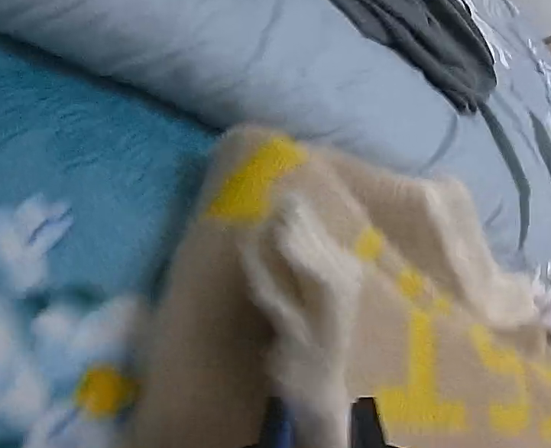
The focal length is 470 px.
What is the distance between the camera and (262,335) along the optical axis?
151mm

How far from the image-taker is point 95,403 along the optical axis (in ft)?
0.466

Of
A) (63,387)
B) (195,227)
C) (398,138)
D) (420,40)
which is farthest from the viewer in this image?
(420,40)

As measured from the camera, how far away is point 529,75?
2.230ft

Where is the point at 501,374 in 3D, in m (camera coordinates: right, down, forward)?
(0.114, 0.075, 0.208)

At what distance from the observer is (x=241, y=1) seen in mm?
207

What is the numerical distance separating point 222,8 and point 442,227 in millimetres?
150

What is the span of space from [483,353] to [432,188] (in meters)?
0.088

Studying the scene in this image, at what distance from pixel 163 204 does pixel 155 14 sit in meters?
0.081

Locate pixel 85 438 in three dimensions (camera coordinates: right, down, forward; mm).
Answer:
(-64, 68, 134)

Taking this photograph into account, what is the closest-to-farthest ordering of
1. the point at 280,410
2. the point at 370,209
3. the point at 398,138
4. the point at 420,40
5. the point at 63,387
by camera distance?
the point at 280,410 → the point at 63,387 → the point at 370,209 → the point at 398,138 → the point at 420,40

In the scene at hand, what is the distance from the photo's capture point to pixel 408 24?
0.291 meters

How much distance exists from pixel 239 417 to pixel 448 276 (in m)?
0.135

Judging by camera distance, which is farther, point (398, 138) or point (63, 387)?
point (398, 138)

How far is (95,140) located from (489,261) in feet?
0.714

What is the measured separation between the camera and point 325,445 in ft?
0.421

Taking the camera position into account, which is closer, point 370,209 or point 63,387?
point 63,387

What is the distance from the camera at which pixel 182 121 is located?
0.215 metres

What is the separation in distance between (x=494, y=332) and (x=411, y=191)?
0.098 m

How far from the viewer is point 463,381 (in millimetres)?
193

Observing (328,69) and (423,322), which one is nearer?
(423,322)

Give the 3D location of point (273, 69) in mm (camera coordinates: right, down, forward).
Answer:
(-2, -72, 209)

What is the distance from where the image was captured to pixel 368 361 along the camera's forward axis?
0.168 meters
